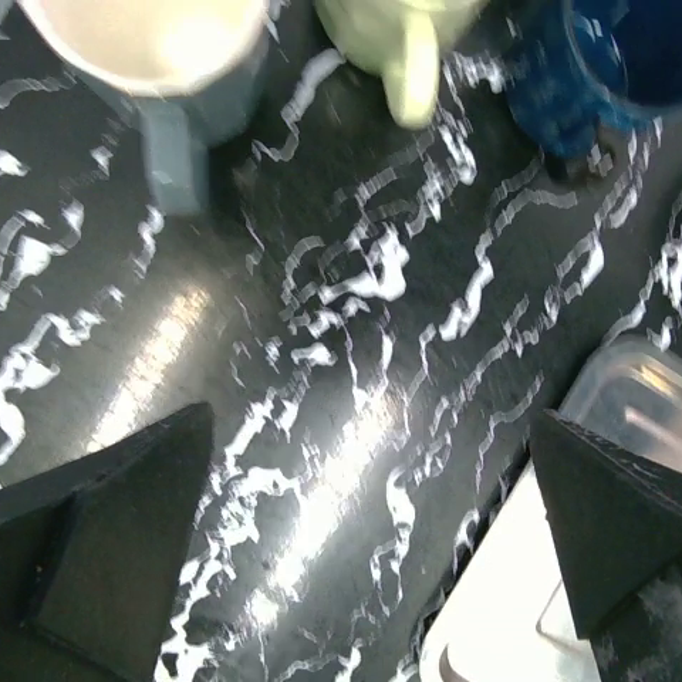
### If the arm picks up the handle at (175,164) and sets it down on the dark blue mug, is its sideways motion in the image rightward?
yes

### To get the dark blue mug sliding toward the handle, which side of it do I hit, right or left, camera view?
right

